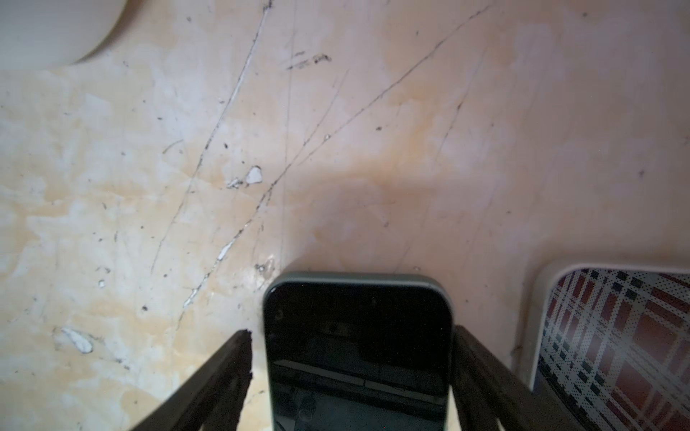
how far left right up down to get on the phone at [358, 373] -> That's 0.004 m right and 0.007 m down.
